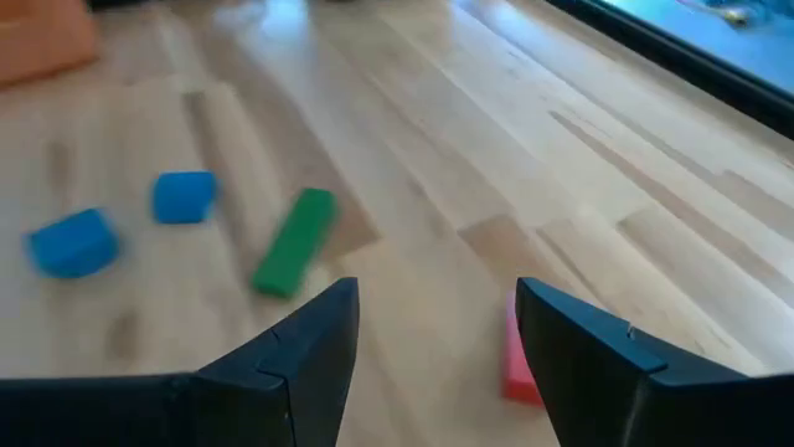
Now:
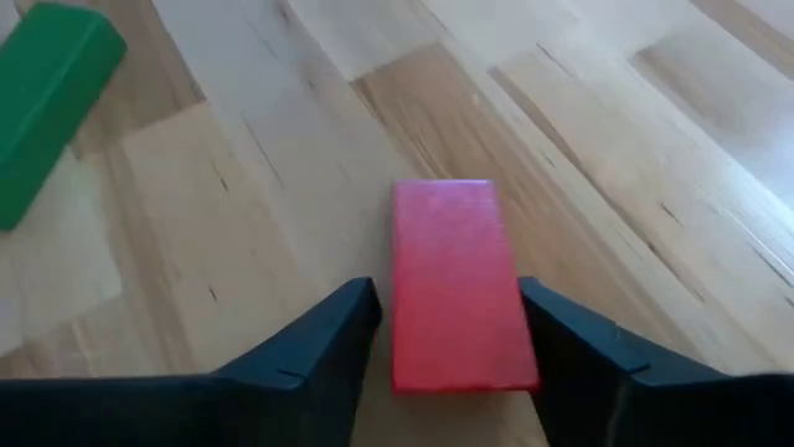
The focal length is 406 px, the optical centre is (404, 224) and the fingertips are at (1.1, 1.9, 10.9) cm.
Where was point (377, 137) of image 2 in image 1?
[476, 264]
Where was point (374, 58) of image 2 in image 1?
[470, 220]
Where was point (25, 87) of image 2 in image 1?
[304, 232]
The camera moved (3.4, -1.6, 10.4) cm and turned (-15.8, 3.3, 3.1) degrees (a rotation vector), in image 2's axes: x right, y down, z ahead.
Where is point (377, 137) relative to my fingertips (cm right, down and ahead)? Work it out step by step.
In image 1: (476, 264)
Lens distortion: small
Corrected for the turn = (476, 264) rotated by (15.8, -3.3, -3.1) degrees = (452, 148)
Shift in x = 452 - 377 = 75 px
Pixels from centre = 452 - 404 = 48 px
Depth = (focal length * move right - pixels from centre * move ahead) / shift = (406 * 3.4 - 48 * 10.4) / 75 = (1380.4 - 499.2) / 75 = 881.2 / 75 = 11.7 cm
Right of the camera = (x - centre x) * depth / focal length = (377 - 404) * 11.7 / 406 = -0.8 cm
Down from the camera = (y - centre y) * depth / focal length = (137 - 224) * 11.7 / 406 = -2.5 cm
From the fingertips = (right, down, depth) - fingertips = (-0.8, -2.5, 11.7) - (1.1, 1.9, 10.9) = (-1.9, -4.4, 0.8) cm
Between the fingers? no
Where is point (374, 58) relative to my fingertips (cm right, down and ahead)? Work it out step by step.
In image 1: (470, 220)
Lens distortion: small
Corrected for the turn = (470, 220) rotated by (15.8, -3.3, -3.1) degrees = (445, 102)
Shift in x = 445 - 374 = 71 px
Pixels from centre = 445 - 404 = 41 px
Depth = (focal length * move right - pixels from centre * move ahead) / shift = (406 * 3.4 - 41 * 10.4) / 71 = (1380.4 - 426.4) / 71 = 954 / 71 = 13.4 cm
Right of the camera = (x - centre x) * depth / focal length = (374 - 404) * 13.4 / 406 = -1.0 cm
Down from the camera = (y - centre y) * depth / focal length = (58 - 224) * 13.4 / 406 = -5.5 cm
From the fingertips = (right, down, depth) - fingertips = (-1.0, -5.5, 13.4) - (1.1, 1.9, 10.9) = (-2.1, -7.4, 2.5) cm
Between the fingers? no
